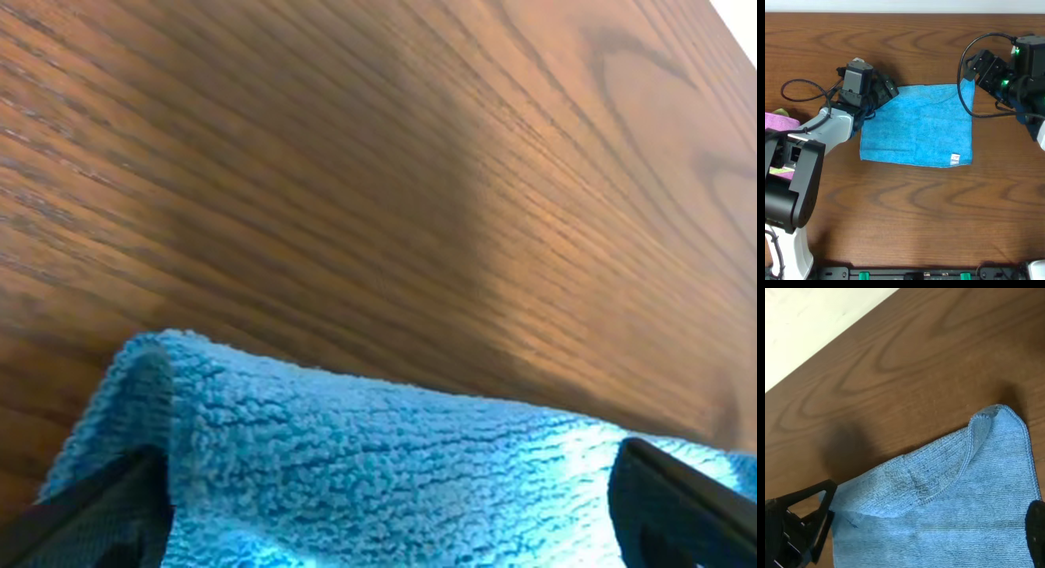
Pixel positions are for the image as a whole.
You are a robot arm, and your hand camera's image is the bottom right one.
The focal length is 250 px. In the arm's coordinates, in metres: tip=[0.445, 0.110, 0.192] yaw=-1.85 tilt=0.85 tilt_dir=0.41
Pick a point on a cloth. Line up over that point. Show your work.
Cloth: pixel (965, 498)
Going straight down, the gripper lands at: (1017, 492)
Offset right in the picture ≈ -0.055 m
Offset up in the picture ≈ -0.008 m
Picture right, in the arm's axes = (cos(yaw), sin(yaw)) = (cos(-1.85), sin(-1.85)) = (-0.276, -0.961)
Picture up, in the arm's axes = (-sin(yaw), cos(yaw)) = (0.961, -0.276)
Move = offset right · picture right + offset up · picture up = -0.055 · (-0.276, -0.961) + (-0.008) · (0.961, -0.276) = (0.007, 0.055) m
New position = tip + move = (0.445, 0.110) + (0.007, 0.055) = (0.452, 0.165) m
Distance to move = √(0.007² + 0.055²) = 0.055 m
Lined up before moving (within 0.02 m)? 0.055 ≥ 0.02, so no
